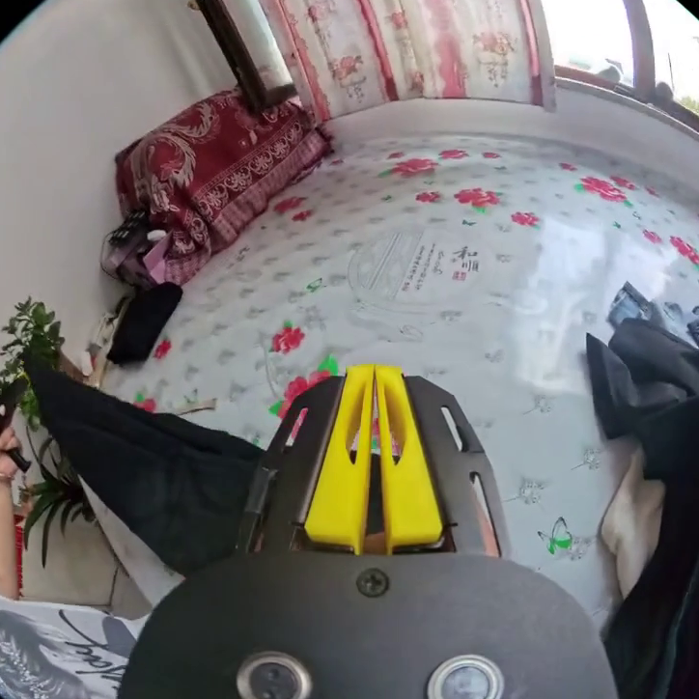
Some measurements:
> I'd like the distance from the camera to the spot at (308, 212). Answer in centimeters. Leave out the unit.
85.8
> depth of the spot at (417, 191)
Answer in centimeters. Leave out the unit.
74.3
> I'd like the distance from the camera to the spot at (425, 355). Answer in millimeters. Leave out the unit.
421
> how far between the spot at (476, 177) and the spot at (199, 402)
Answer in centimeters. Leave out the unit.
100.4
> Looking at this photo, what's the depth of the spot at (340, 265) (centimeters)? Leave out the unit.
62.7
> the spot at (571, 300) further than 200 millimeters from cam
yes
